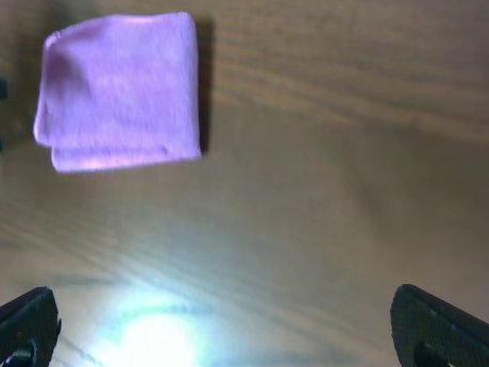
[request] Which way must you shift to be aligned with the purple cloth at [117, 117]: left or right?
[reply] Left
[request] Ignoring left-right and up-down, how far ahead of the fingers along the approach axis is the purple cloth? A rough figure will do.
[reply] 23 cm
